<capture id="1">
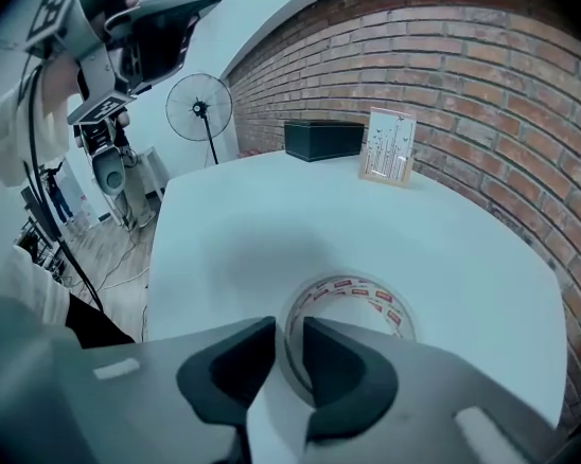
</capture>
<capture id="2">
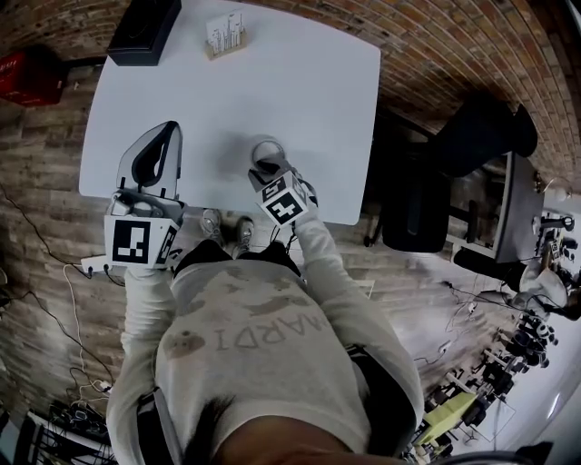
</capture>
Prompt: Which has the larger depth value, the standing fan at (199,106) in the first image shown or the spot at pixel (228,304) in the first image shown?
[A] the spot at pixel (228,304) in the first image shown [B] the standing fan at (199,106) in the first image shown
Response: B

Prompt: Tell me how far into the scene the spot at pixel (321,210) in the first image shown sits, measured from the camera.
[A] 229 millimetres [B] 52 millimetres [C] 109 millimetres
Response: A

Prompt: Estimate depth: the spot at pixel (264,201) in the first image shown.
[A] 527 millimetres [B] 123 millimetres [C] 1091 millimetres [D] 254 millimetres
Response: D

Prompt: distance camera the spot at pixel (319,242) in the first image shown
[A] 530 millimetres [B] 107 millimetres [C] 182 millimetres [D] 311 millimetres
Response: C

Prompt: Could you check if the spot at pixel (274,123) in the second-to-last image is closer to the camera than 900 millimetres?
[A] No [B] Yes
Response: A

